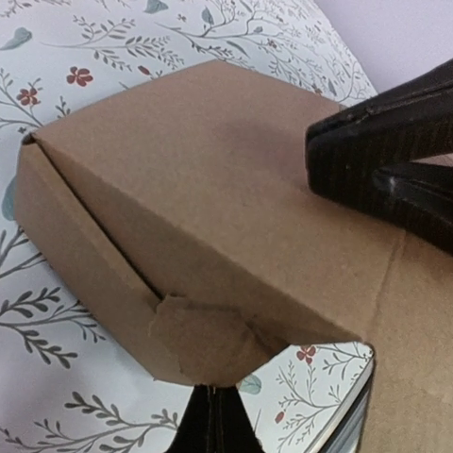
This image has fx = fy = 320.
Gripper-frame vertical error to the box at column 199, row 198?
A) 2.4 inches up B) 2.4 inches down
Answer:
A
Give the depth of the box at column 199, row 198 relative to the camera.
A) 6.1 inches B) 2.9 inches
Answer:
B
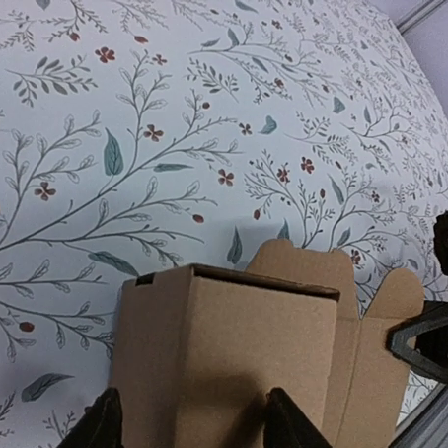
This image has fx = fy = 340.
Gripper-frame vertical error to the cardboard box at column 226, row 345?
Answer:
0.6 inches up.
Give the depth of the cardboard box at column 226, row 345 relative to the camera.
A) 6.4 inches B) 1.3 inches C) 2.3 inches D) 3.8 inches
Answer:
D
